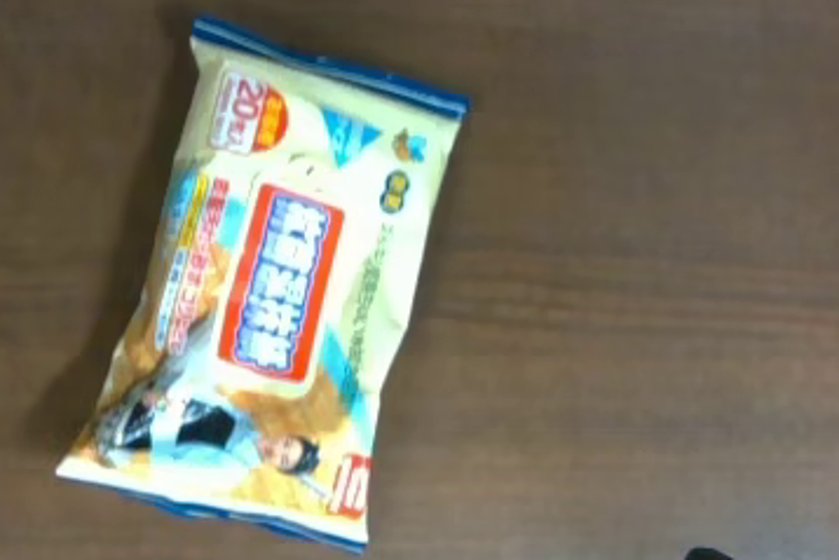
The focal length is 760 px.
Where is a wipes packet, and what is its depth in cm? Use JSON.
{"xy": [228, 432], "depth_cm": 32.1}
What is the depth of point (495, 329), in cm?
38.3
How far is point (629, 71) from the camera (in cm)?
41.6
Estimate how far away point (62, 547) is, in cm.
34.0
